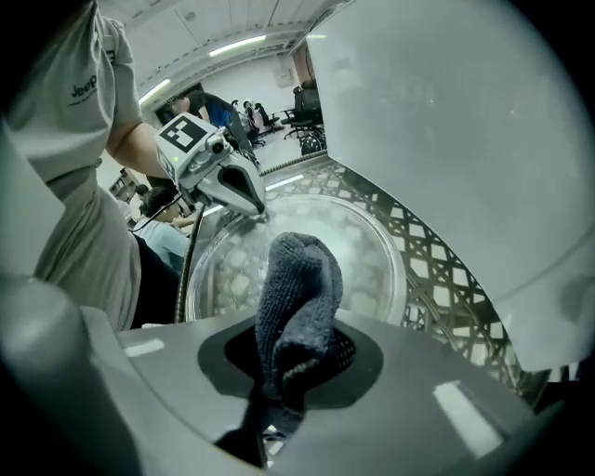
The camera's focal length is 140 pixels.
The photo places pixel column 202, row 130 at a depth of 154 millimetres.
Relative to the camera, pixel column 387, row 168 is deeper than pixel column 369, row 285 by 24 millimetres.
Of the two, pixel column 278, row 226 and pixel column 285, row 143, the farther is pixel column 285, row 143.
The 3D distance between pixel column 202, row 130 and pixel column 209, row 197 comes to 104 millimetres.
